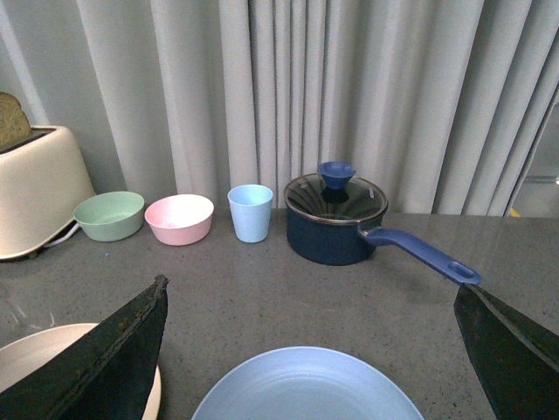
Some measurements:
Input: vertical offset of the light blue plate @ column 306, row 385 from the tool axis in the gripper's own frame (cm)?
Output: 26.8 centimetres down
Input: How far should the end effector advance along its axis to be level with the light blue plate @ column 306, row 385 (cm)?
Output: approx. 14.9 centimetres
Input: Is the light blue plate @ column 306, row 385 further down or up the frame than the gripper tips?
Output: down
